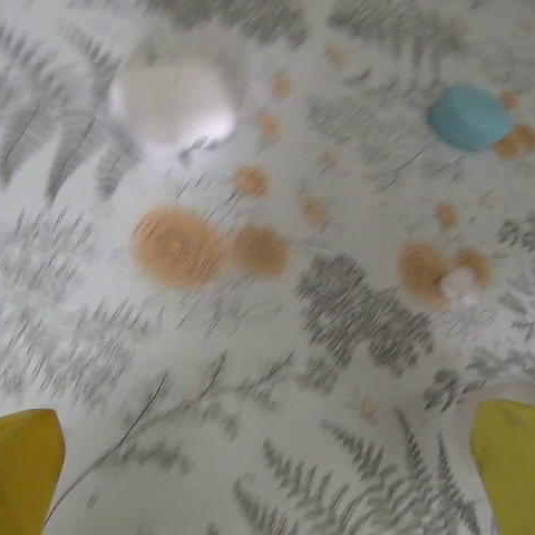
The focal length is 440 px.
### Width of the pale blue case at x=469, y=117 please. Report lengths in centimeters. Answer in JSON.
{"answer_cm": 5.3}

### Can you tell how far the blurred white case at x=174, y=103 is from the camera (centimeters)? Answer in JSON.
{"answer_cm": 20.0}

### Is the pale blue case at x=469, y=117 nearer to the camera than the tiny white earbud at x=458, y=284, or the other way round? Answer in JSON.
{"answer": "tiny white earbud"}

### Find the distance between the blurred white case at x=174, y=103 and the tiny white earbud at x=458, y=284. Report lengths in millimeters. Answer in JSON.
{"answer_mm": 181}

